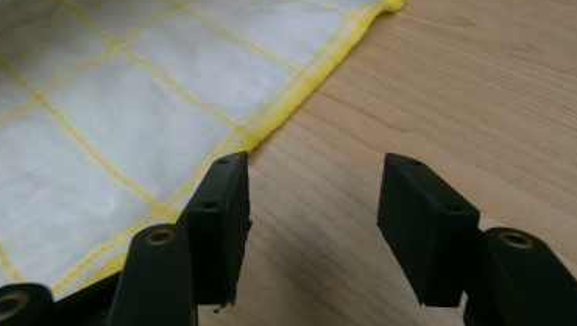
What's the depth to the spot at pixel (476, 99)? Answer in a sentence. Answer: The camera is 16.7 centimetres from the spot at pixel (476, 99).
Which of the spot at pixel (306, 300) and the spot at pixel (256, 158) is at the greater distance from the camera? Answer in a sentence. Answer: My answer is the spot at pixel (256, 158).
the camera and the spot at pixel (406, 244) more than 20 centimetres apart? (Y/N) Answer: N.
